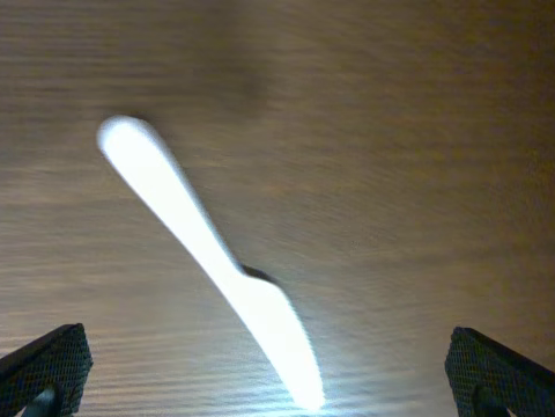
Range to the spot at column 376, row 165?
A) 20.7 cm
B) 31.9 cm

A

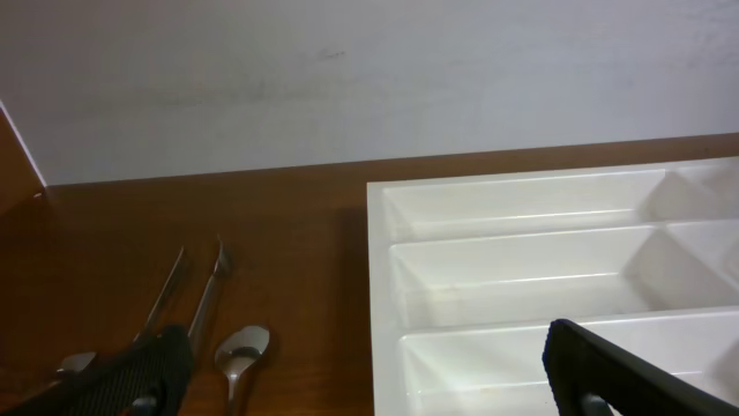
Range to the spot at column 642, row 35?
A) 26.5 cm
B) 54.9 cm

B

